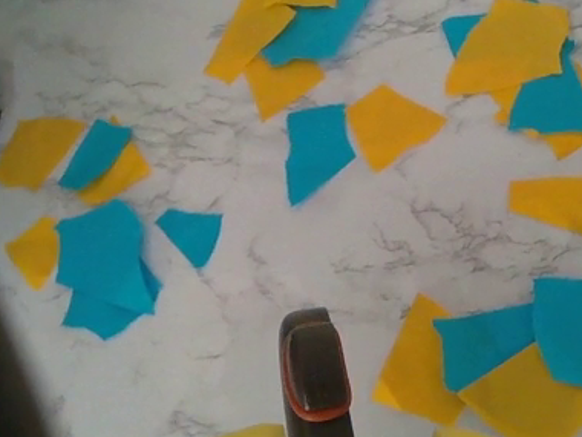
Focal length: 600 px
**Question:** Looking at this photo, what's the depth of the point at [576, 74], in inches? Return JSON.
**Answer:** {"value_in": 12.9}

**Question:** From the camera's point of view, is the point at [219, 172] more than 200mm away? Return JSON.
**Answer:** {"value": true}

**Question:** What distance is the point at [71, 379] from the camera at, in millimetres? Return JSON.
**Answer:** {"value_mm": 383}

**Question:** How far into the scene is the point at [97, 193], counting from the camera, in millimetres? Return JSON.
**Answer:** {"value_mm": 434}

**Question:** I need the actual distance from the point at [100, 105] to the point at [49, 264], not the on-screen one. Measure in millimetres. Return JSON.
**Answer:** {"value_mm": 125}

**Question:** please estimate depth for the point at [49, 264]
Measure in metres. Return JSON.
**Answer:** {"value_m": 0.427}

